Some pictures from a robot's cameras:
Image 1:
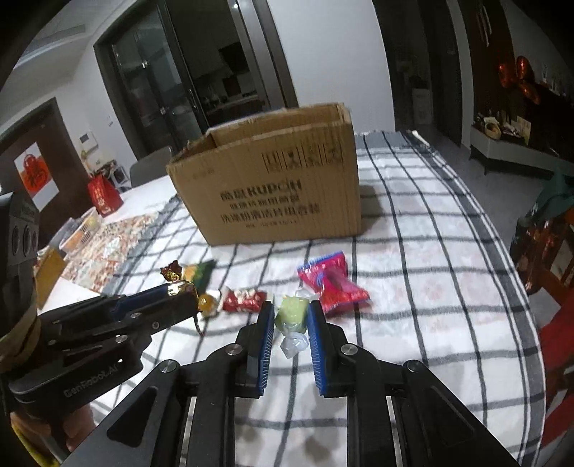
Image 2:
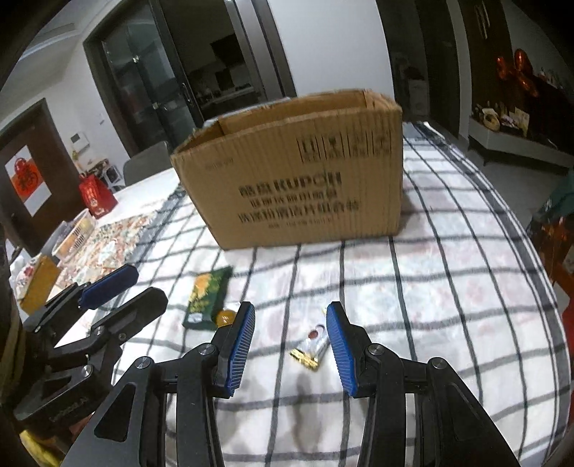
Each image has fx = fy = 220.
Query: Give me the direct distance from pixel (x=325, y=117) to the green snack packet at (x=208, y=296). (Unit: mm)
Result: 220
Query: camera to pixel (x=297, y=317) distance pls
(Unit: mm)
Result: 211
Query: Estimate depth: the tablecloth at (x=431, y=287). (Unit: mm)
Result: 190
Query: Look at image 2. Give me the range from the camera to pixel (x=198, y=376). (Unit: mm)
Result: 62
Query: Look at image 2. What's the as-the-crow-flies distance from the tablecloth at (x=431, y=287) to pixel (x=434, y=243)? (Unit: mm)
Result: 63
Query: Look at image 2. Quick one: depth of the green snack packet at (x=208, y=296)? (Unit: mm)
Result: 240
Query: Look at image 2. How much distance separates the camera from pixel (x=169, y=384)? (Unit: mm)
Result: 63
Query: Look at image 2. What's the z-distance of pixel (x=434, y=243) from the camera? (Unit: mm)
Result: 223
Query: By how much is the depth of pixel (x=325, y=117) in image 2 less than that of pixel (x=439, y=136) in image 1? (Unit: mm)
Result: 2015
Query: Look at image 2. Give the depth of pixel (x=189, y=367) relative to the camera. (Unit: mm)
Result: 66
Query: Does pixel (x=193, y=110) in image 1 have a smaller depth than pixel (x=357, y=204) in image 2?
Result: Nope.
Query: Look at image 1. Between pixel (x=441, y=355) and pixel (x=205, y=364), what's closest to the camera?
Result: pixel (x=205, y=364)
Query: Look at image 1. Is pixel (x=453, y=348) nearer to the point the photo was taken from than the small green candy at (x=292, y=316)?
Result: Nope.
